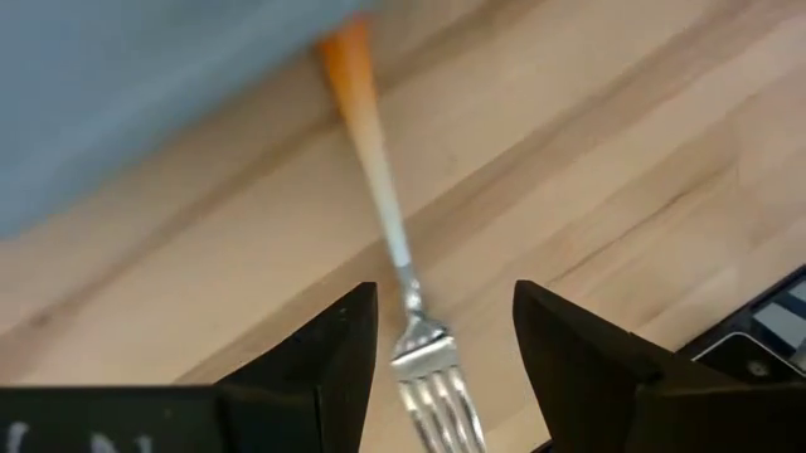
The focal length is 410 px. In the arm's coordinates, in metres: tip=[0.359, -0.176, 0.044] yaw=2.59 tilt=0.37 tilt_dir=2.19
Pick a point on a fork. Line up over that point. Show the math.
Fork: pixel (393, 239)
Going straight down, the gripper lands at: (397, 235)
Gap right in the image ≈ -0.001 m
Gap up in the image ≈ -0.002 m
Image right, in the arm's axes = (cos(yaw), sin(yaw)) = (cos(2.59), sin(2.59)) = (-0.852, 0.524)
Image up, in the arm's axes = (-sin(yaw), cos(yaw)) = (-0.524, -0.852)
Move = gap right × image right + gap up × image up = -0.001 × (-0.852, 0.524) + (-0.002) × (-0.524, -0.852) = (0.002, 0.001) m
Target = tip + move = (0.359, -0.176) + (0.002, 0.001) = (0.361, -0.175) m
Distance to move = √(0.002² + 0.001²) = 0.002 m
Lined up before the move (within 0.02 m)? 0.002 < 0.02, so yes
